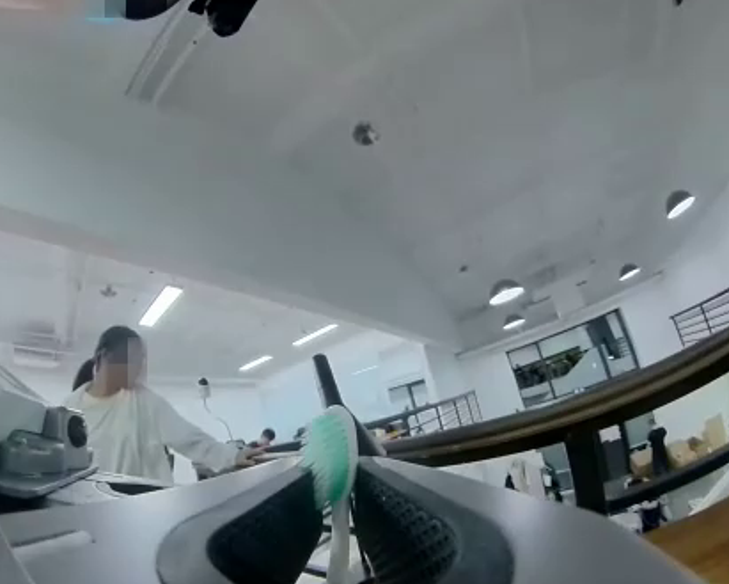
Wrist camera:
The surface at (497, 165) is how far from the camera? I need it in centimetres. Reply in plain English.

Seen from the camera, the surface at (497, 165) lies at a depth of 312 cm.

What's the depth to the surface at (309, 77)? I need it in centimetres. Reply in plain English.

The surface at (309, 77) has a depth from the camera of 187 cm.

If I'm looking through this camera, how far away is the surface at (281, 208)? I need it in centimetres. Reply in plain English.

The range from the camera to the surface at (281, 208) is 239 cm.

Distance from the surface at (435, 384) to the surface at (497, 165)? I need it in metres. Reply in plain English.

From the surface at (497, 165) to the surface at (435, 384) it is 3.95 m.

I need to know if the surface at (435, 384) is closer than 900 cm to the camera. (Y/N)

Y

